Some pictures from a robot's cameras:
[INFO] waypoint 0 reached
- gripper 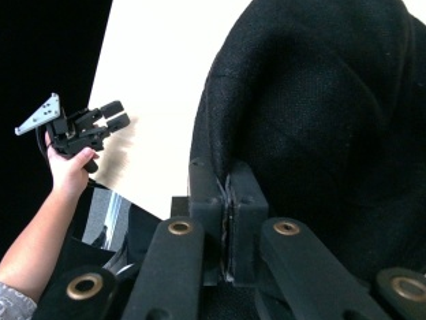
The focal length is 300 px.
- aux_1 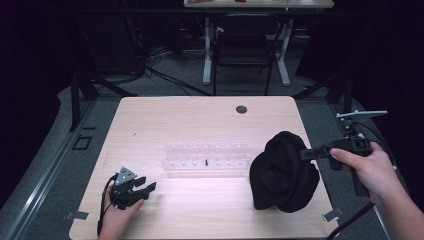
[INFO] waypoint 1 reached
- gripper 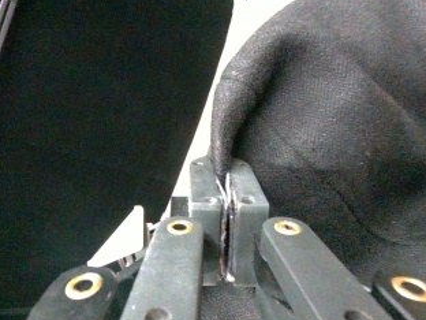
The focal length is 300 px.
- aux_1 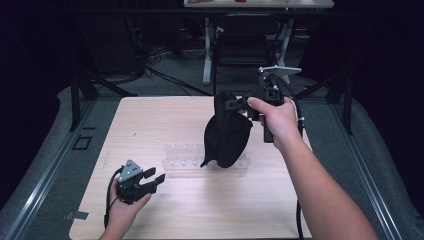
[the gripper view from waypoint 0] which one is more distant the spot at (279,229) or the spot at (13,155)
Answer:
the spot at (13,155)
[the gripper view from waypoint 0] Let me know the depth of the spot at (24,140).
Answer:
113.2 centimeters
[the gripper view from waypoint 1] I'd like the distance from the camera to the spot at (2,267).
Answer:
104.1 centimeters
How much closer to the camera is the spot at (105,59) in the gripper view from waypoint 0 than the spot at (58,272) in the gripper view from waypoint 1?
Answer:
49.6 centimeters
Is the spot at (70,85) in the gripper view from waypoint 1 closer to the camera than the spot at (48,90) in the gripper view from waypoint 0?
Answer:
yes
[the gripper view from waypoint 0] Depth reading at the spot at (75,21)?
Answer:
112.4 centimeters
